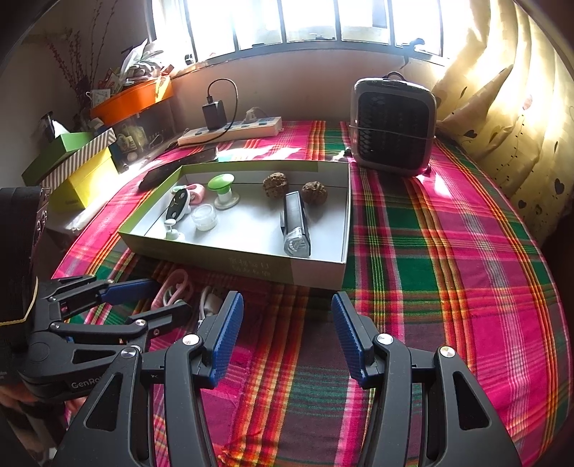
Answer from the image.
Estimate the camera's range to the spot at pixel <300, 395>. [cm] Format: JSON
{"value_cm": 11.6}

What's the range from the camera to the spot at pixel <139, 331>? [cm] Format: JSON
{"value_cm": 10.1}

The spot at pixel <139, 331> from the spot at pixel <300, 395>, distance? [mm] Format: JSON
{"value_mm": 107}

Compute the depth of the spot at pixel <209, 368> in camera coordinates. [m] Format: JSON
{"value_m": 0.066}

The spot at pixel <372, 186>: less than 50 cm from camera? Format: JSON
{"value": true}

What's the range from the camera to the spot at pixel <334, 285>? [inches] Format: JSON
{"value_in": 6.4}

